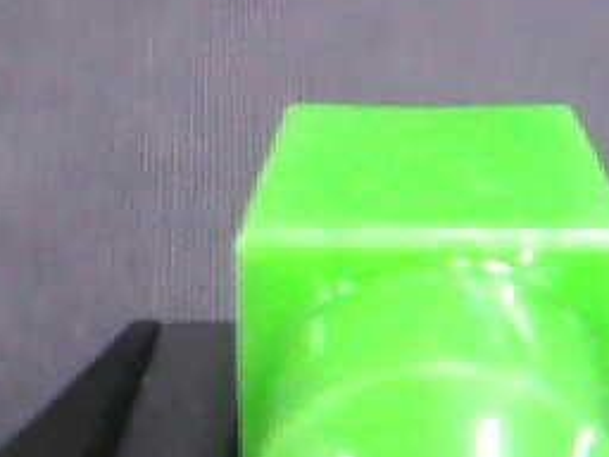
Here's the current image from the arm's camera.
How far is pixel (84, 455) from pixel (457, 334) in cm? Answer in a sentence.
The real-world distance between pixel (84, 455) and pixel (457, 334) is approximately 3.1 centimeters.

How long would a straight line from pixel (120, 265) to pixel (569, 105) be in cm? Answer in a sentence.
Going straight from pixel (120, 265) to pixel (569, 105) covers 17.1 centimeters.

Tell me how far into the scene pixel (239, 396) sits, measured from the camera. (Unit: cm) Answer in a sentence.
The depth of pixel (239, 396) is 10.6 centimeters.

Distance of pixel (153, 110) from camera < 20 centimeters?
no

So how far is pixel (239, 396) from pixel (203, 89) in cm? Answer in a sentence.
The Euclidean distance from pixel (239, 396) to pixel (203, 89) measures 31.5 centimeters.

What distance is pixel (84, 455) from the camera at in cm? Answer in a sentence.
The camera sees pixel (84, 455) at a depth of 9.7 centimeters.

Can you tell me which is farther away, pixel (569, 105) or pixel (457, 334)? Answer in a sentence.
Depth comparison of pixel (569, 105) and pixel (457, 334): the farther is pixel (569, 105).

